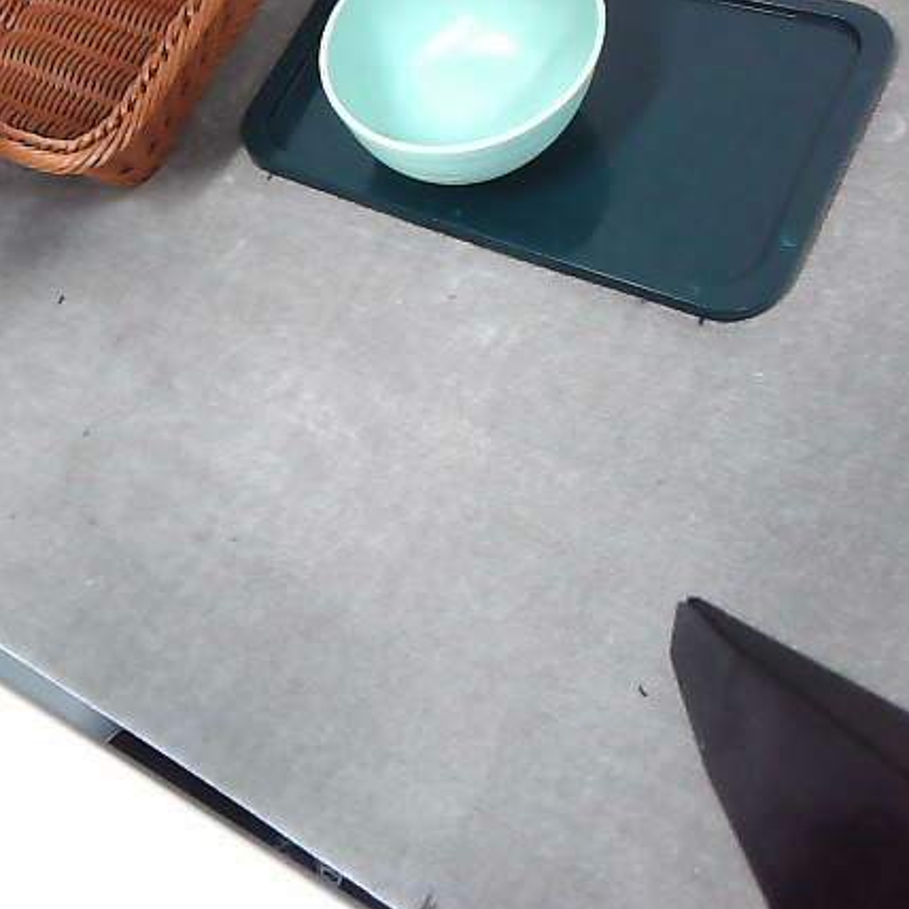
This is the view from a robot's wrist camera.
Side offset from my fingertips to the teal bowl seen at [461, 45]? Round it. Right: 7 centimetres
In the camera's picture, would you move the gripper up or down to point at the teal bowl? Up
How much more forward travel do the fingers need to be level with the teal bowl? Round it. Roughly 38 centimetres
